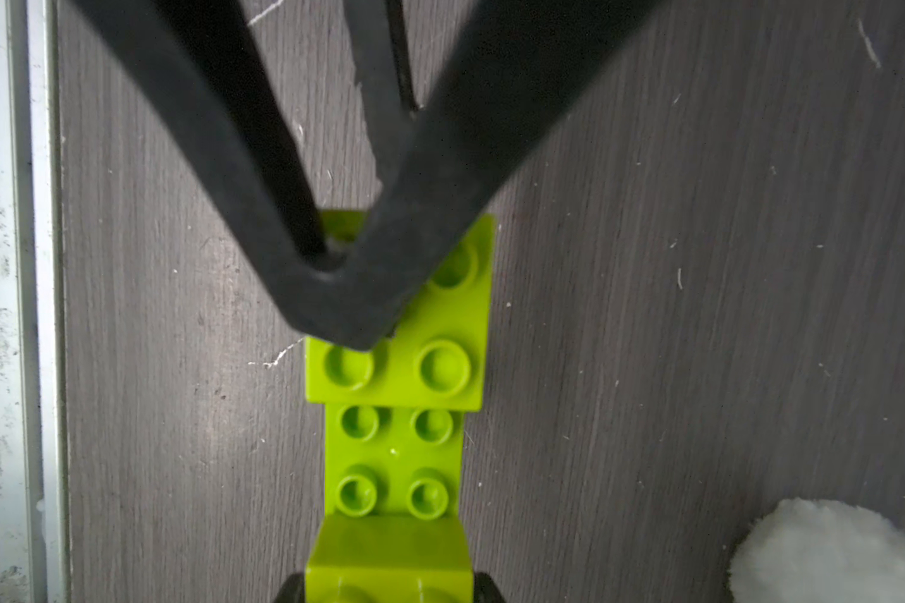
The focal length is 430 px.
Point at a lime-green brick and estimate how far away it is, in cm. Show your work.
Pixel: (391, 449)
Edges: (325, 459), (460, 464)
Size in the image = sqrt((460 - 325)^2 + (464 - 459)^2) = 135 px
True size: about 3.0 cm
Distance from the camera = focal length * true size / size in the image = 430 * 3.0 / 135 = 9.6 cm
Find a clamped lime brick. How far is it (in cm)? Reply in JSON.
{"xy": [425, 368], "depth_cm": 7.7}
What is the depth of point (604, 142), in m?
0.200
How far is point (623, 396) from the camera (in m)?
0.220
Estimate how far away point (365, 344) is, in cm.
6.9
